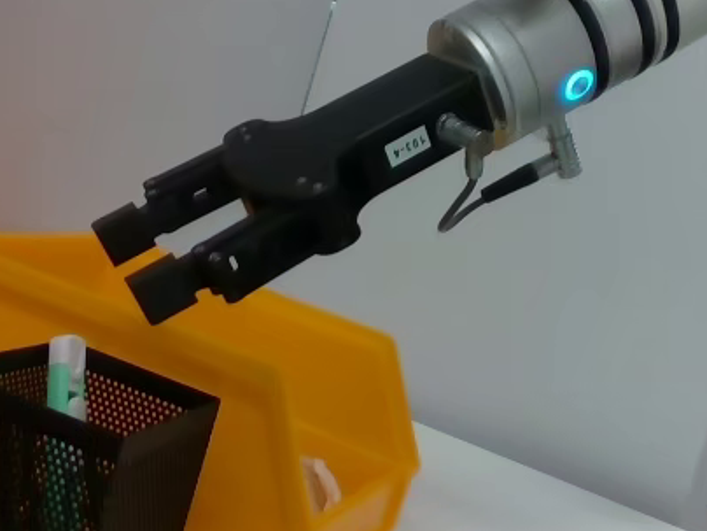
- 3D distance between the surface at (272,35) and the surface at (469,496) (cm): 37.6
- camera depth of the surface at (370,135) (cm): 39.7
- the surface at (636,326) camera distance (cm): 84.7
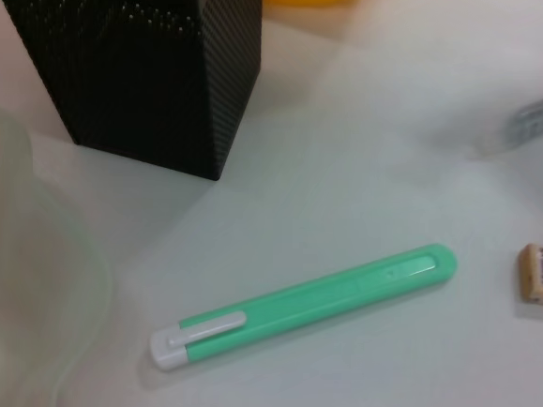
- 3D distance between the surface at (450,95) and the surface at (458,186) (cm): 5.2
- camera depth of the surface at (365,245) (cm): 24.7
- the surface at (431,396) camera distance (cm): 21.9
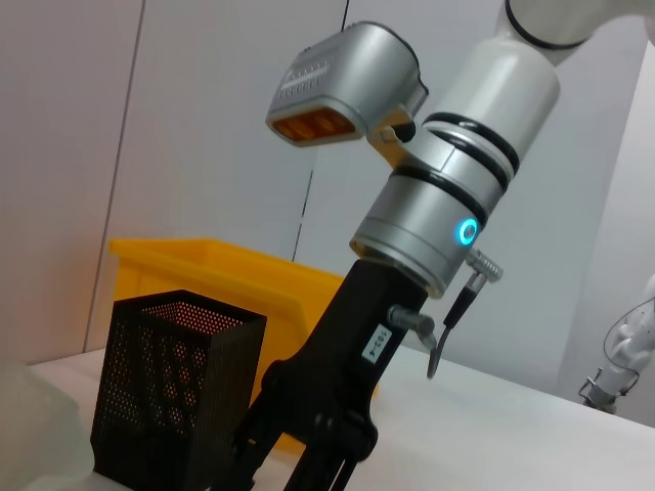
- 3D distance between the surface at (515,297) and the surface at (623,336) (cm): 125.7
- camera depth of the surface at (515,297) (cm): 84.2
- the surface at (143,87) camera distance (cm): 57.3
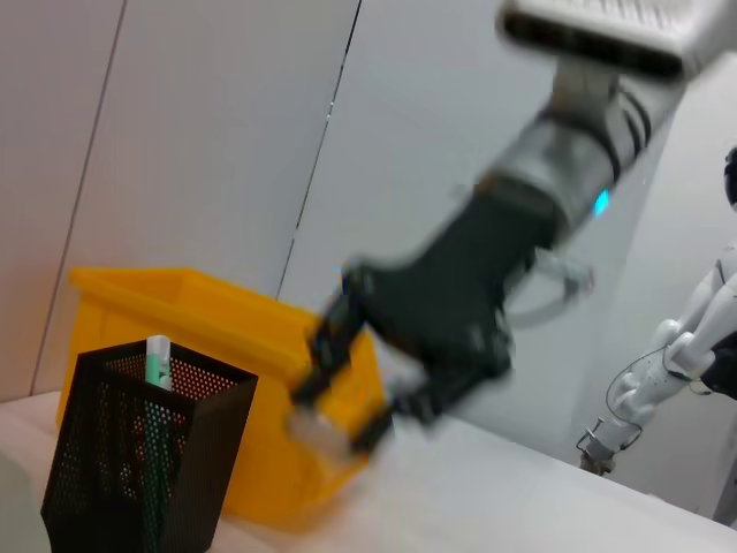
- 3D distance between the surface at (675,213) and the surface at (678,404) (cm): 62.8
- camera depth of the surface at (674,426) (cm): 233.0
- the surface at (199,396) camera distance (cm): 41.7
